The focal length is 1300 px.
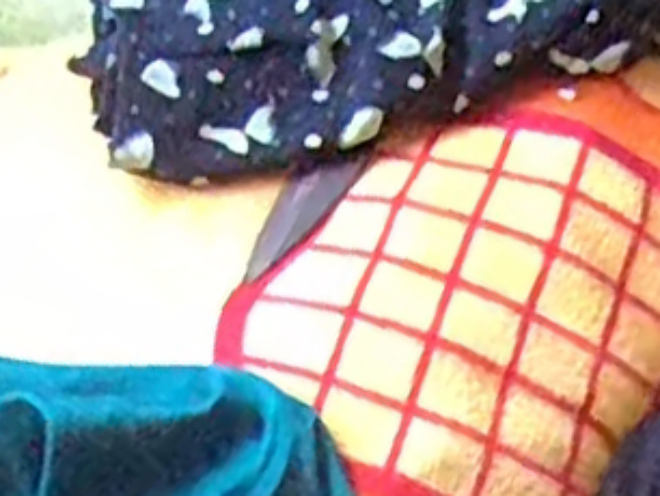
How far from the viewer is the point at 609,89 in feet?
1.828

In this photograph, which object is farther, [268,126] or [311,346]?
[268,126]

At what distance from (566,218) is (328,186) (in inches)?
3.99

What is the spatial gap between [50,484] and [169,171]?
6.09 inches

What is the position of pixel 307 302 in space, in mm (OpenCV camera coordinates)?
(-9, 21, 511)

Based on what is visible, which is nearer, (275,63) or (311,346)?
(311,346)

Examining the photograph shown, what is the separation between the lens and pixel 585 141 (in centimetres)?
54.5

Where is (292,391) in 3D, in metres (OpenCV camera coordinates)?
(-0.014, 0.053, 0.485)

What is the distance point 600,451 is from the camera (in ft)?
1.628

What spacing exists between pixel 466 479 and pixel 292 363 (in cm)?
7.8

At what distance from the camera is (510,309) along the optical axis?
50.9cm

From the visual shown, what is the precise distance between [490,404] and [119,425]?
0.135 m

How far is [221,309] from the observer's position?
0.520 m

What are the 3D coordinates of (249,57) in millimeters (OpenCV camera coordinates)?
(-35, -82, 560)

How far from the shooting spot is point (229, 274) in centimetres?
53.2

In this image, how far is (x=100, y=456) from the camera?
1.477 ft

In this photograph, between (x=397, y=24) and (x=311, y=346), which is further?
(x=397, y=24)

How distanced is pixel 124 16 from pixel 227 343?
0.540 ft

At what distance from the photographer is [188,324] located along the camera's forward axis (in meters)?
0.519

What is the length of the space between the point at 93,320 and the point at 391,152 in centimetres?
14.1

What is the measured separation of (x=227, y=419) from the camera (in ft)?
1.518
